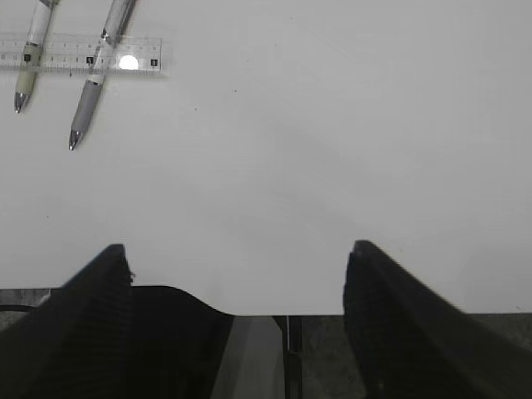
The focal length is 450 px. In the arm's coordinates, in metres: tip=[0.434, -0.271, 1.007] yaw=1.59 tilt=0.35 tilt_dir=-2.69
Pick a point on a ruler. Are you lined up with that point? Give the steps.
Ruler: pixel (69, 54)
Spot straight below the gripper: (273, 163)
Gap right in the picture ≈ -0.157 m
Gap up in the picture ≈ 0.082 m
Picture right, in the arm's axes = (cos(yaw), sin(yaw)) = (cos(1.59), sin(1.59)) = (-0.019, 1.000)
Picture up, in the arm's axes = (-sin(yaw), cos(yaw)) = (-1.000, -0.019)
Move = gap right × picture right + gap up × picture up = -0.157 × (-0.019, 1.000) + 0.082 × (-1.000, -0.019) = (-0.079, -0.159) m
Goal = tip + move = (0.434, -0.271) + (-0.079, -0.159) = (0.355, -0.430) m
Length of the move = √((-0.079)² + (-0.159)²) = 0.178 m
Lined up (within 0.02 m)? 0.178 ≥ 0.02, so no
